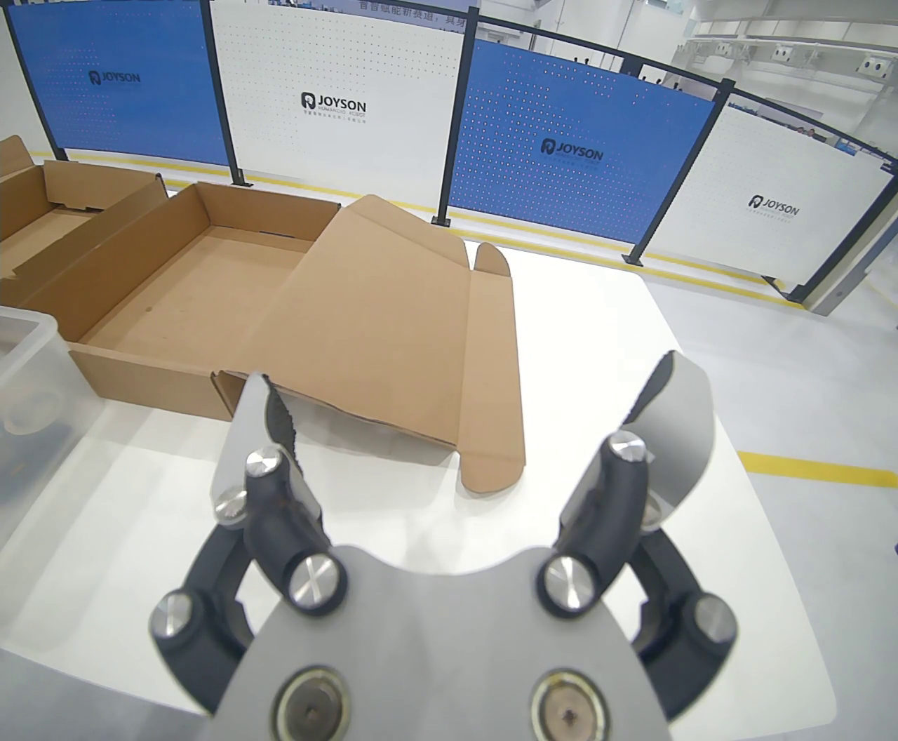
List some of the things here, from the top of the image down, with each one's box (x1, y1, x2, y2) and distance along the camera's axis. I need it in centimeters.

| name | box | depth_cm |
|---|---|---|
| white partition panel | [212, 2, 463, 208] | 201.6 |
| blue partition panel | [449, 41, 712, 243] | 205.9 |
| white partition panel | [648, 107, 890, 283] | 209.0 |
| open cardboard box | [25, 183, 524, 492] | 35.7 |

